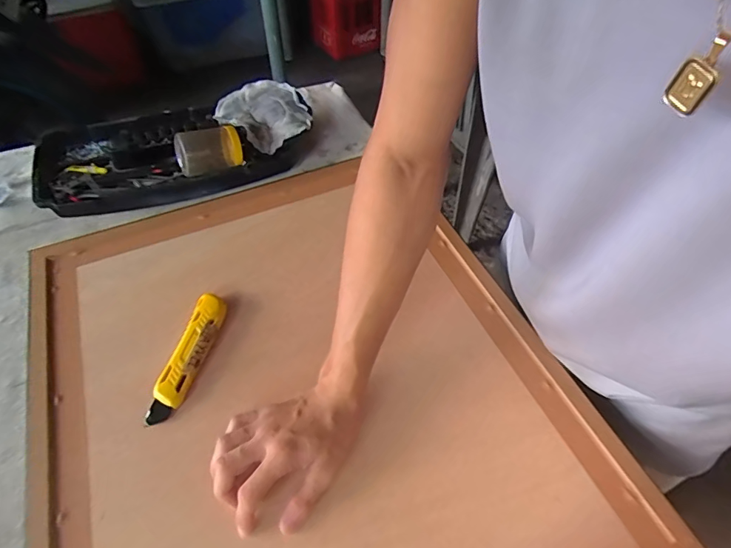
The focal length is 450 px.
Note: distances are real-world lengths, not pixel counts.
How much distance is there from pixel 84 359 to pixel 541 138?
0.489 metres

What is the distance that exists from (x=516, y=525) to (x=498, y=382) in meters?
0.135

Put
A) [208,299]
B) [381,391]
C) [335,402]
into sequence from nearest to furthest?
[335,402]
[381,391]
[208,299]

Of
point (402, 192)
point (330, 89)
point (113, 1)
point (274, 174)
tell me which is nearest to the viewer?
point (402, 192)

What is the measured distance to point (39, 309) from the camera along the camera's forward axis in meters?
0.524

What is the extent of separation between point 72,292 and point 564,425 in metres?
0.576

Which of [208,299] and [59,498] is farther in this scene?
[208,299]

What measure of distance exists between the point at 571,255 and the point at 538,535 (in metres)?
0.240

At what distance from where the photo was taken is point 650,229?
0.770 ft

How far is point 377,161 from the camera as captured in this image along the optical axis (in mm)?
362

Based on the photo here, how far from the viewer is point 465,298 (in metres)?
0.536

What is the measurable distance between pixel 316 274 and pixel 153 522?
0.303 meters

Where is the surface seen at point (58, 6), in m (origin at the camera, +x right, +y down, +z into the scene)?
(-1.038, -0.905, 1.538)

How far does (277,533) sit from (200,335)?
0.212m

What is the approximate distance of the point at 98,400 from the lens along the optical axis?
1.505 feet

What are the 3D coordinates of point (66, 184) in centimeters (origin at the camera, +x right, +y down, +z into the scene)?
(-42.3, -12.6, 64.4)

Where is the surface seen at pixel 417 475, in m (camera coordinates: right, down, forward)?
(0.048, 0.186, 0.420)

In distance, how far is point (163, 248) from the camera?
601 millimetres

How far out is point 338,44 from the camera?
2.441 m

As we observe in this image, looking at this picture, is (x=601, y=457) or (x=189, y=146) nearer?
(x=601, y=457)

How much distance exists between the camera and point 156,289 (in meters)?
0.562

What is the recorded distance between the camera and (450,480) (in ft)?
1.367
